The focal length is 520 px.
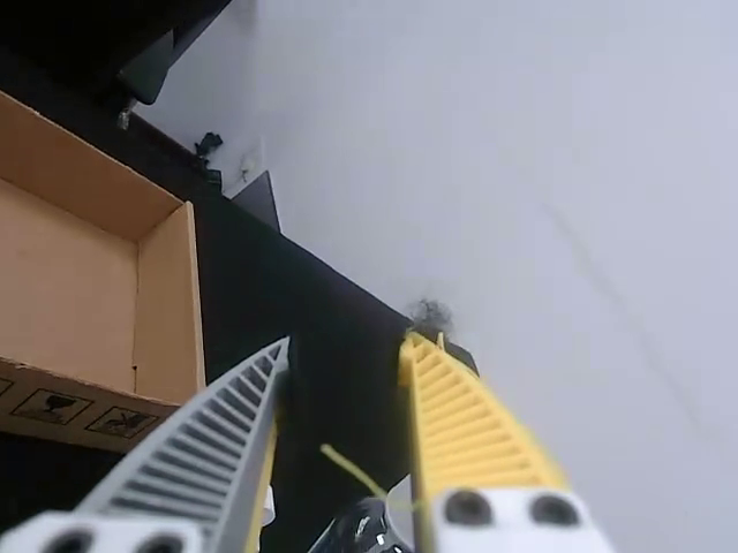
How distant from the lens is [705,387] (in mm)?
592

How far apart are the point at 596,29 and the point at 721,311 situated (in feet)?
1.547

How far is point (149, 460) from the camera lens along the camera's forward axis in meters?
0.085

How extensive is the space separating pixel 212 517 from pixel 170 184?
0.409 m

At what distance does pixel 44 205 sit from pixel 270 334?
7.37 inches

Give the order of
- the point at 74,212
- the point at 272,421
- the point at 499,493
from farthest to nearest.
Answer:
the point at 74,212
the point at 272,421
the point at 499,493

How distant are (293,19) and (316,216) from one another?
64.6 centimetres

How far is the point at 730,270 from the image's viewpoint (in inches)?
23.85

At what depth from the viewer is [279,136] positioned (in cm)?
133.6

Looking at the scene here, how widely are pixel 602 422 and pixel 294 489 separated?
46.9cm

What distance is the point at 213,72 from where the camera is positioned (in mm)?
1578

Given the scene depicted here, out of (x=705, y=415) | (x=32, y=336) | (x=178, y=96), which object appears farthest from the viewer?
(x=178, y=96)

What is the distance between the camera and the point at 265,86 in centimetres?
143.7

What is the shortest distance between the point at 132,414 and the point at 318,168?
99.7cm

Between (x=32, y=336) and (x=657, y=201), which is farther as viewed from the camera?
(x=657, y=201)

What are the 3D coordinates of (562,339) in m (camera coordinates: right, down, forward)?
(0.282, 0.096, 0.720)

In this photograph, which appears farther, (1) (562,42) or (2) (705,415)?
(1) (562,42)

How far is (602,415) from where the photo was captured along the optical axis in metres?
0.659

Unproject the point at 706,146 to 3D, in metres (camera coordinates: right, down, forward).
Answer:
(0.438, -0.153, 0.658)

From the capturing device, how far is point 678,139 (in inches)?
26.94

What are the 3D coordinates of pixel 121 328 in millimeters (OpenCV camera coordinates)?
(-138, 35, 308)

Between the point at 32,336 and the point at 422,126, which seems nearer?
the point at 32,336

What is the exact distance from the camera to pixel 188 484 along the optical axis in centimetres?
8.4
